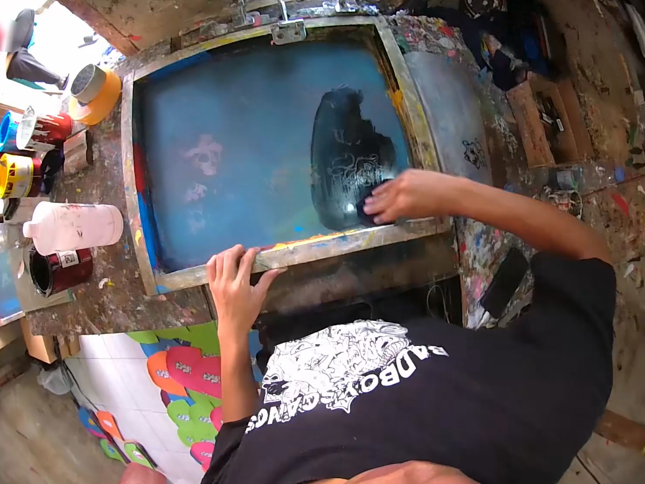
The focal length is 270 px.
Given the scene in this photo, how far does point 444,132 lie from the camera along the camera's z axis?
0.464m

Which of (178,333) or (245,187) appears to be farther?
(178,333)

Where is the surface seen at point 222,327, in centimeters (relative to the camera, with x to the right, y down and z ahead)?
(-16.1, 13.8, 39.0)

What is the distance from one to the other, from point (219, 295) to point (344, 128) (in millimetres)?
347

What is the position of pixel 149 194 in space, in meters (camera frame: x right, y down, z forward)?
(-0.320, -0.088, 0.412)

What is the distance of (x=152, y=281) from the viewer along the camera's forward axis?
39.3 cm

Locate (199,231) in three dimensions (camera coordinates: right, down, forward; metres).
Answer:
(-0.216, -0.019, 0.432)

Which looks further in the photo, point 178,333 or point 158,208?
point 178,333

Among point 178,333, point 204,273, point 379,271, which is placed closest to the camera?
point 204,273

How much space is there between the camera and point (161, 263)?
0.431 m

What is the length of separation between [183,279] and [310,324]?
0.958ft

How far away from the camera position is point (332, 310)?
1.871ft

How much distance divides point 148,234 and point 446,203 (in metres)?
0.485

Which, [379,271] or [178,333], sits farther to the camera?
[178,333]

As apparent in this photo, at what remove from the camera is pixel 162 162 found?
1.352 ft

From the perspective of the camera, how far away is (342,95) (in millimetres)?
432

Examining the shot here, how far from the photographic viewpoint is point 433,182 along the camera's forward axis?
1.120ft

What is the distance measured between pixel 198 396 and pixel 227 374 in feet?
3.351

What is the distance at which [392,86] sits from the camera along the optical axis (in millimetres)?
428

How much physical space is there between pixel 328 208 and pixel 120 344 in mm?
1341

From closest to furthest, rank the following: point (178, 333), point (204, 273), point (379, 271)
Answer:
point (204, 273), point (379, 271), point (178, 333)

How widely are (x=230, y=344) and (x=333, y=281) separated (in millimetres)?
295

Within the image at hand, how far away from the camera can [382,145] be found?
444mm
